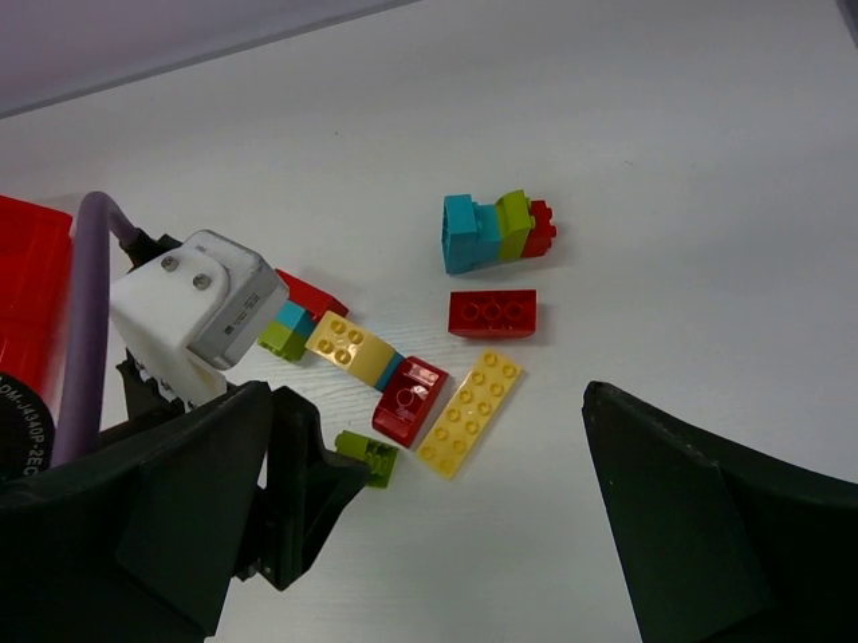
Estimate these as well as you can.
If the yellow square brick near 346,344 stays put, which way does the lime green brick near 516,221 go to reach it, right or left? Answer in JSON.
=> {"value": "left"}
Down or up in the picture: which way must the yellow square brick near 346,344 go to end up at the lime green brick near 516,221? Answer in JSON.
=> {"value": "up"}
